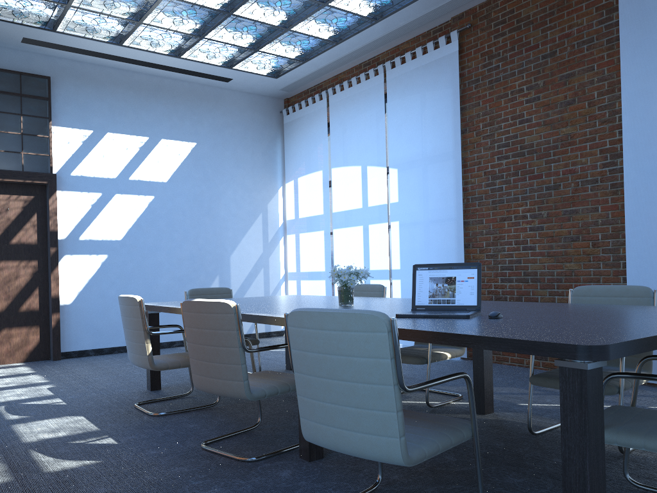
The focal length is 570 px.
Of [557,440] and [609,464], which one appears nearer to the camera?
[609,464]

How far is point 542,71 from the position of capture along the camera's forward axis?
573cm

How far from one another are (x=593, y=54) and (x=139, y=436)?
5094mm

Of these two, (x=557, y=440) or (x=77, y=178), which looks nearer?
(x=557, y=440)

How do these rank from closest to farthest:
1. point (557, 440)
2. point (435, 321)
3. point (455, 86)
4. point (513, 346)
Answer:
point (513, 346)
point (435, 321)
point (557, 440)
point (455, 86)

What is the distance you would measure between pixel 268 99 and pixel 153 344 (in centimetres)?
551

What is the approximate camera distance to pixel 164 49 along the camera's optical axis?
24.4 ft

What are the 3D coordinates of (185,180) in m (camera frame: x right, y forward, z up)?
(-2.16, 8.57, 1.33)

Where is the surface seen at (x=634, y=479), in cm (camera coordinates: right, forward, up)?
(150, 279, -103)

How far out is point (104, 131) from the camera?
789cm

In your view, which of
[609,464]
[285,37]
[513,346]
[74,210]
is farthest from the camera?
[74,210]

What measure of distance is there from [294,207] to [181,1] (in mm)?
3845

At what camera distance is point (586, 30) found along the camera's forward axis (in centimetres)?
536

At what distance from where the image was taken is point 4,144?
7113 millimetres

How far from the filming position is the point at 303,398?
90.8 inches

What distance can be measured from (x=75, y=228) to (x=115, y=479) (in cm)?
543

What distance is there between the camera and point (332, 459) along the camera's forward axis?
10.6ft

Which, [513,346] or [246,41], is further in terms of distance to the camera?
[246,41]

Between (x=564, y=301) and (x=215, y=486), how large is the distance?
405 cm

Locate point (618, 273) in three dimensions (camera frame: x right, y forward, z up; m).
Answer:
(2.63, 5.16, -0.04)

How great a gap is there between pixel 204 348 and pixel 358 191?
506 centimetres

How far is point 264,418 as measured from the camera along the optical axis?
4.15m

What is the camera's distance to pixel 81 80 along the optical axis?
772 cm
